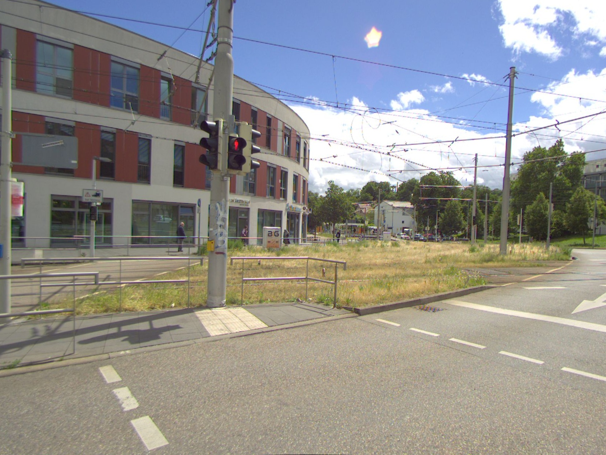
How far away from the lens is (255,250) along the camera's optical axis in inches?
792

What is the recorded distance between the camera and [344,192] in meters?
50.9

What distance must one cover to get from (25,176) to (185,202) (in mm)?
8681

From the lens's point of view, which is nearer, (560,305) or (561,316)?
(561,316)

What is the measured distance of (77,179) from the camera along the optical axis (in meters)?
20.8

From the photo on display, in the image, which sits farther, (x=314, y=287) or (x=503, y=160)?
(x=503, y=160)

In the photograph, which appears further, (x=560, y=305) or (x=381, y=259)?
(x=381, y=259)

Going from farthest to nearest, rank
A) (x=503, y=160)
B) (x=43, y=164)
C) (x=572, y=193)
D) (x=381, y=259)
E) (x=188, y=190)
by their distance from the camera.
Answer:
(x=572, y=193)
(x=188, y=190)
(x=503, y=160)
(x=381, y=259)
(x=43, y=164)

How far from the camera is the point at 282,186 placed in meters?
35.8

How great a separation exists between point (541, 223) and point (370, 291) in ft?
236

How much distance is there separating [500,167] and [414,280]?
50.2ft

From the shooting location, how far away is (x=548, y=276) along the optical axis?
478 inches

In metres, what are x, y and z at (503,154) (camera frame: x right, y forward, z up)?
(11.48, 21.16, 4.03)

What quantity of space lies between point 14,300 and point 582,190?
88025 mm

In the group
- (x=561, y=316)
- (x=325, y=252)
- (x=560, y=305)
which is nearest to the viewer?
(x=561, y=316)

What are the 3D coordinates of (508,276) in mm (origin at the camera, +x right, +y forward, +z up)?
(6639, 11909, -1534)

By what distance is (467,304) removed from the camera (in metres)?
7.53

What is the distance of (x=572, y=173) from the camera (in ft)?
252

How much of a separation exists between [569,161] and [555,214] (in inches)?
529

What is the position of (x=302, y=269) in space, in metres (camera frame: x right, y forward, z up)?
(-0.02, 12.14, -1.32)

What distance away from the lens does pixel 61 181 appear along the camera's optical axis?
2029 cm

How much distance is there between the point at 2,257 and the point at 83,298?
166 centimetres

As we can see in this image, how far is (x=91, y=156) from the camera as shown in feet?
69.3
